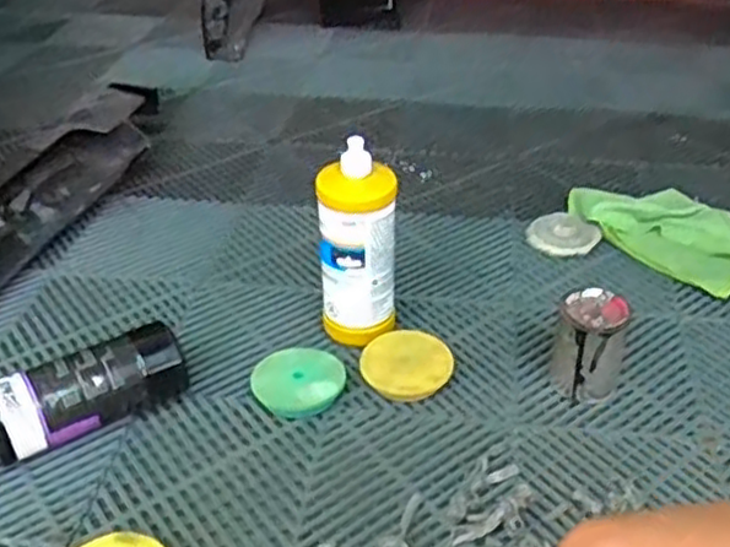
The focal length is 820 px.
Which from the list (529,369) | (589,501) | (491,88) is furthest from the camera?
(491,88)

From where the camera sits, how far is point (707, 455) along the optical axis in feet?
2.59

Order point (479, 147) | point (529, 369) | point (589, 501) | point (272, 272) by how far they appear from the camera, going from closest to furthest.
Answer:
point (589, 501) → point (529, 369) → point (272, 272) → point (479, 147)

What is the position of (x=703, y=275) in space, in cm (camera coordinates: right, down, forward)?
(42.0, 0.2, 99.8)

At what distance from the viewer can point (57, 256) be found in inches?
42.25

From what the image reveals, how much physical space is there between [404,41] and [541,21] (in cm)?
39.8

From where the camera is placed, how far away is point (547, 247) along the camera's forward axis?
107.0cm

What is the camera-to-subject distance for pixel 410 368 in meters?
0.86

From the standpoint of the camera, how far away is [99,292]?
1.02 meters

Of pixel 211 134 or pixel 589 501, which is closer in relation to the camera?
pixel 589 501

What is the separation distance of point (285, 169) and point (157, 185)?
0.19 metres

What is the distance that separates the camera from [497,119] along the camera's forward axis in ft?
4.68

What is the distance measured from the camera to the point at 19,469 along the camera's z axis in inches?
31.55

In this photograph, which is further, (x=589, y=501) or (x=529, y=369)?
(x=529, y=369)

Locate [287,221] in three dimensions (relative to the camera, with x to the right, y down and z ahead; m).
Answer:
(-0.108, -0.073, 1.158)

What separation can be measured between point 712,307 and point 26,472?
775 mm

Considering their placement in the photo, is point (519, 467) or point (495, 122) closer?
point (519, 467)

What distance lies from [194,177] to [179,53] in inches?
20.06

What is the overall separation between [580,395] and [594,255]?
0.27 m

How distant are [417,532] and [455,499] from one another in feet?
0.15

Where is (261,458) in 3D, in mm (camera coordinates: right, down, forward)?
(-101, 182, 813)

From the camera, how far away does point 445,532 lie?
73.5 centimetres

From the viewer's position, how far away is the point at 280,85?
1.59 m
